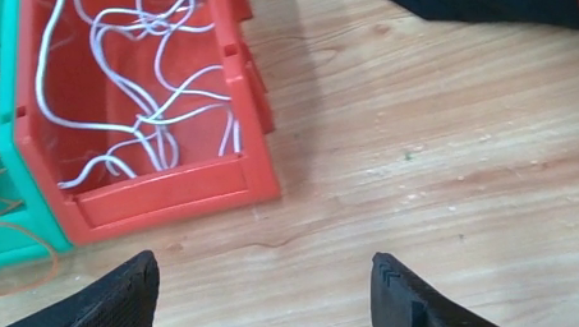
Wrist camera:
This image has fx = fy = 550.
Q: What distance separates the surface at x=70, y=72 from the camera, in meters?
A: 0.331
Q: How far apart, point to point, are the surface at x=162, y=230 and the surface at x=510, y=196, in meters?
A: 0.195
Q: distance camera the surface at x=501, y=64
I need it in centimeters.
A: 31.7
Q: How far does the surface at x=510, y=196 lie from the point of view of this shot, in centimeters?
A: 28.5
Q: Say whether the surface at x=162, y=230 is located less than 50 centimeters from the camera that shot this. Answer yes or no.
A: Yes.
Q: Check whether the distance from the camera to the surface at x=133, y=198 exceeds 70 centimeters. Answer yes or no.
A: No.
